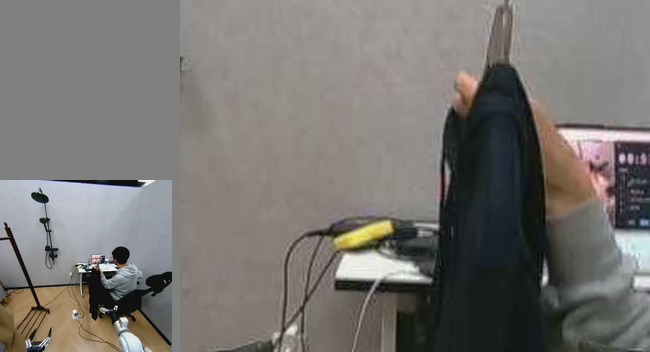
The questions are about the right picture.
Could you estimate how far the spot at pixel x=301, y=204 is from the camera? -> approximately 4.8 ft
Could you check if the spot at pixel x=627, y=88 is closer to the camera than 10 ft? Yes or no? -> yes
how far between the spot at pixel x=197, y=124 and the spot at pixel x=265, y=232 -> approximately 1.1 ft
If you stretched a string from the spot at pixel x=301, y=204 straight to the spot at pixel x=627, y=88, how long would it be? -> approximately 2.8 ft
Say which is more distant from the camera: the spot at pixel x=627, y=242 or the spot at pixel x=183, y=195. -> the spot at pixel x=183, y=195
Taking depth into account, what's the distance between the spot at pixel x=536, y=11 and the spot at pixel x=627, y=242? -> approximately 2.0 ft
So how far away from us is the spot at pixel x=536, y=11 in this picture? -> approximately 4.6 ft
